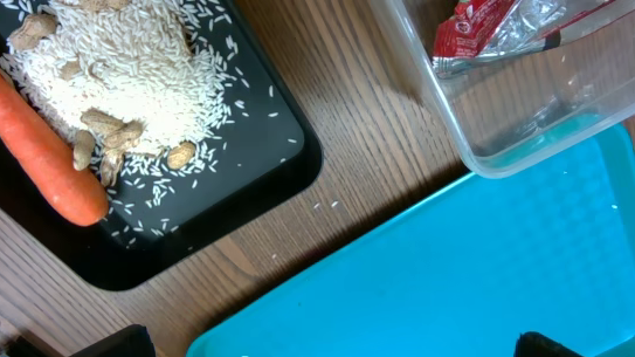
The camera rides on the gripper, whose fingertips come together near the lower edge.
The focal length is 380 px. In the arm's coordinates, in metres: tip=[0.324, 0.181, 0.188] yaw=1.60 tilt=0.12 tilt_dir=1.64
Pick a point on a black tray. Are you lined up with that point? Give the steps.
Black tray: at (241, 191)
Spot straight below the gripper: (299, 139)
Gap right in the image ≈ -0.044 m
Gap up in the image ≈ -0.039 m
Image right, in the arm's axes = (cos(yaw), sin(yaw)) = (cos(1.60), sin(1.60)) = (-0.029, 1.000)
Image up, in the arm's axes = (-sin(yaw), cos(yaw)) = (-1.000, -0.029)
Move = gap right × image right + gap up × image up = -0.044 × (-0.029, 1.000) + (-0.039) × (-1.000, -0.029) = (0.040, -0.043) m
Goal = tip + move = (0.324, 0.181) + (0.040, -0.043) = (0.364, 0.138) m
Length of the move = √(0.040² + (-0.043)²) = 0.059 m
Lined up (within 0.02 m)? 0.059 ≥ 0.02, so no
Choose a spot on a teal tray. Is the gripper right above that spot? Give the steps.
Teal tray: at (375, 341)
Spot straight below the gripper: (299, 139)
Gap right in the image ≈ 0.067 m
Gap up in the image ≈ -0.199 m
Image right, in the arm's axes = (cos(yaw), sin(yaw)) = (cos(1.60), sin(1.60)) = (-0.029, 1.000)
Image up, in the arm's axes = (-sin(yaw), cos(yaw)) = (-1.000, -0.029)
Move = gap right × image right + gap up × image up = 0.067 × (-0.029, 1.000) + (-0.199) × (-1.000, -0.029) = (0.197, 0.073) m
Goal = tip + move = (0.324, 0.181) + (0.197, 0.073) = (0.521, 0.254) m
Length of the move = √(0.197² + 0.073²) = 0.210 m
Lined up (within 0.02 m)? 0.210 ≥ 0.02, so no
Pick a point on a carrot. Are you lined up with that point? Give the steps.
Carrot: at (71, 189)
Spot straight below the gripper: (299, 139)
Gap right in the image ≈ -0.147 m
Gap up in the image ≈ -0.022 m
Image right, in the arm's axes = (cos(yaw), sin(yaw)) = (cos(1.60), sin(1.60)) = (-0.029, 1.000)
Image up, in the arm's axes = (-sin(yaw), cos(yaw)) = (-1.000, -0.029)
Move = gap right × image right + gap up × image up = -0.147 × (-0.029, 1.000) + (-0.022) × (-1.000, -0.029) = (0.026, -0.146) m
Goal = tip + move = (0.324, 0.181) + (0.026, -0.146) = (0.350, 0.035) m
Length of the move = √(0.026² + (-0.146)²) = 0.148 m
Lined up (within 0.02 m)? 0.148 ≥ 0.02, so no
